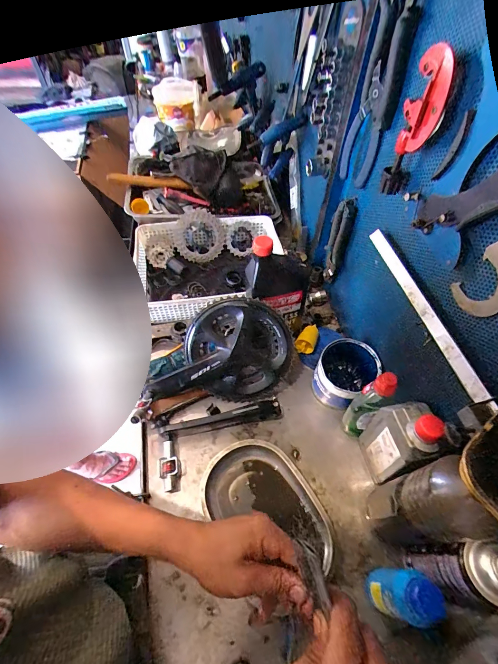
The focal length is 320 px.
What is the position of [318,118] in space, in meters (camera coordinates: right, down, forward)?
(0.126, -0.388, 0.586)

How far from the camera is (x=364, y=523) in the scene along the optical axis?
1.620 ft

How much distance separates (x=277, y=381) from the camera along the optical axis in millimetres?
598

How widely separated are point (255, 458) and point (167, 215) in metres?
0.605

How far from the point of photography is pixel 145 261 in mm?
795

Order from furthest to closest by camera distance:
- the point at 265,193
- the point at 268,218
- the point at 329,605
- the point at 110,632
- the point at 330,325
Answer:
1. the point at 265,193
2. the point at 268,218
3. the point at 330,325
4. the point at 110,632
5. the point at 329,605

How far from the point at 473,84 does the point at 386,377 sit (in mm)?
335

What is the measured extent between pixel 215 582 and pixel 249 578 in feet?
0.108

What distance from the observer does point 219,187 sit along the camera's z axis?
0.891 metres

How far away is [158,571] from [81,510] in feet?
0.614

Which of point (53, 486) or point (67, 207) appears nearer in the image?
point (53, 486)

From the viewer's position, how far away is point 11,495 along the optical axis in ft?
1.095

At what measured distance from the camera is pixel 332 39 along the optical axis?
20.52 inches

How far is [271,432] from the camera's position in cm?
57.6

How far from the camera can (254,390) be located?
1.974 ft

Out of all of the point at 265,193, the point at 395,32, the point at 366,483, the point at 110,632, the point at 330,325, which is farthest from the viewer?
the point at 265,193

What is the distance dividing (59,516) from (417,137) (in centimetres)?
57.2

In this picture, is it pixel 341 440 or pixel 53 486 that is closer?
pixel 53 486

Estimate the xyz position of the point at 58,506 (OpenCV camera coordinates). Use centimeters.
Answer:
(-20.2, 18.5, 34.1)

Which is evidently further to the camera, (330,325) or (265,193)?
(265,193)

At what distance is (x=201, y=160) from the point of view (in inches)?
32.44

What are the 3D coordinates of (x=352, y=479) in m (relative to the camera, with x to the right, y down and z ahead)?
(0.170, 0.242, 0.527)

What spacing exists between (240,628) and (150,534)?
0.211 metres
